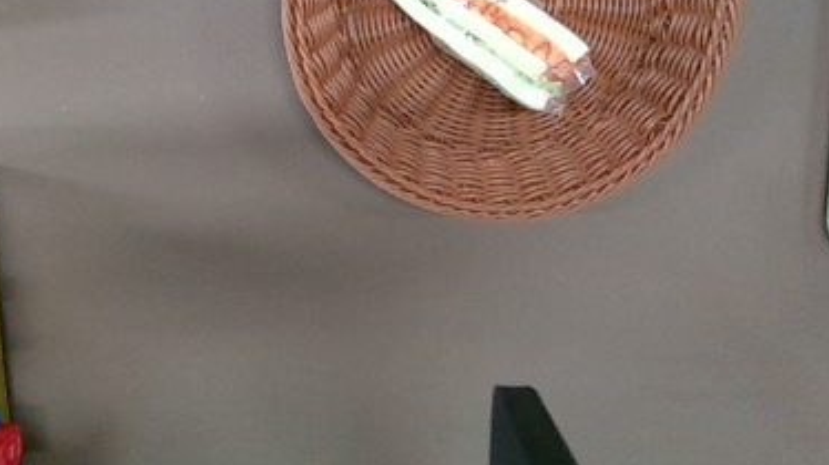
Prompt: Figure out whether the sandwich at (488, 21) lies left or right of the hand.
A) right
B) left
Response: A)

